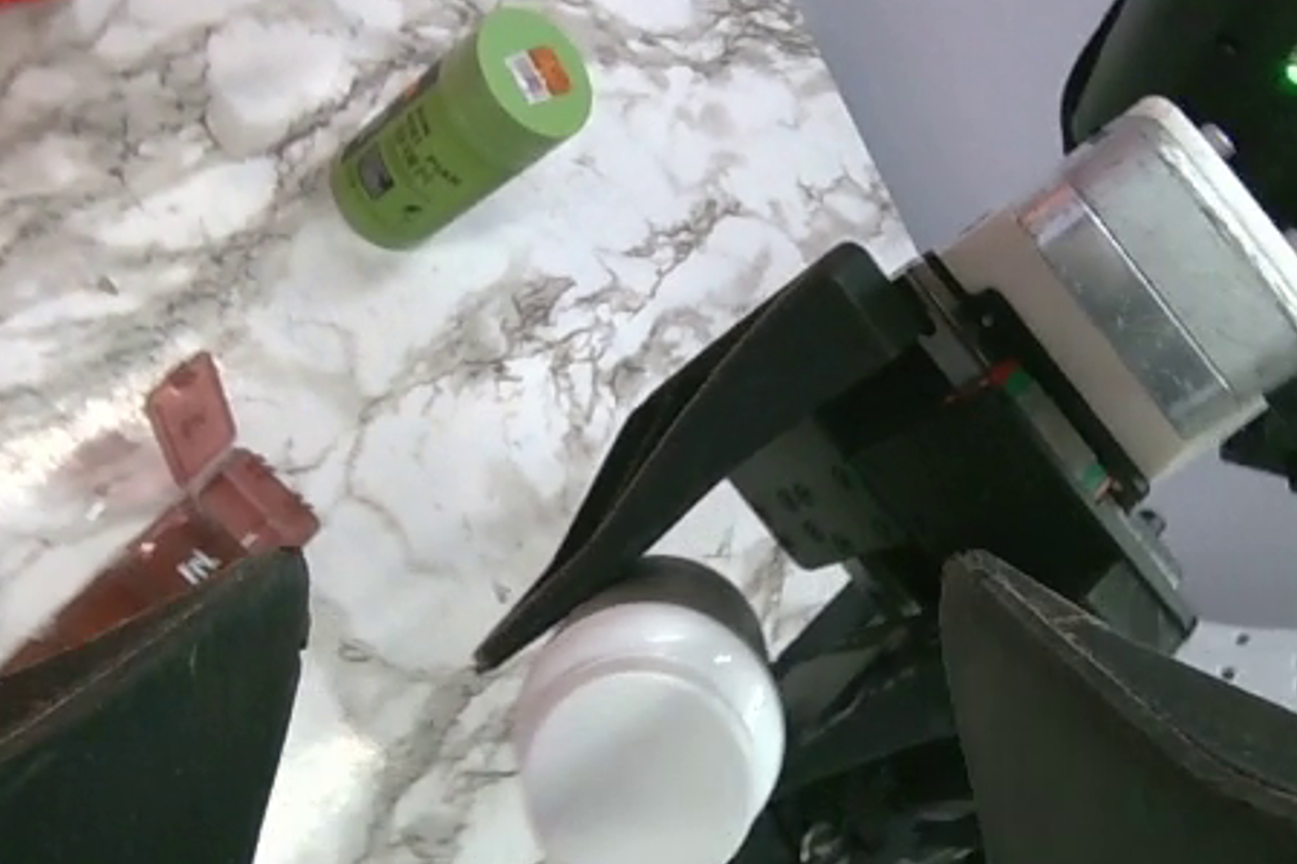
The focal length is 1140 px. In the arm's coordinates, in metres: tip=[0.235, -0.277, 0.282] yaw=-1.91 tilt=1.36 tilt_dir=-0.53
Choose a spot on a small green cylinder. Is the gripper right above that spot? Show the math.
Small green cylinder: at (504, 99)
Where the gripper would land: (53, 767)
Error right in the image ~ 0.067 m
Error up in the image ~ 0.212 m
Image right, in the arm's axes = (cos(yaw), sin(yaw)) = (cos(-1.91), sin(-1.91)) = (-0.333, -0.943)
Image up, in the arm's axes = (-sin(yaw), cos(yaw)) = (0.943, -0.333)
Move = error right * image right + error up * image up = 0.067 * (-0.333, -0.943) + 0.212 * (0.943, -0.333) = (0.178, -0.134) m
Target = tip + move = (0.235, -0.277) + (0.178, -0.134) = (0.413, -0.411) m
Distance to move = sqrt(0.178**2 + (-0.134)**2) = 0.223 m
Lined up (within 0.02 m)? 0.223 >= 0.02, so no
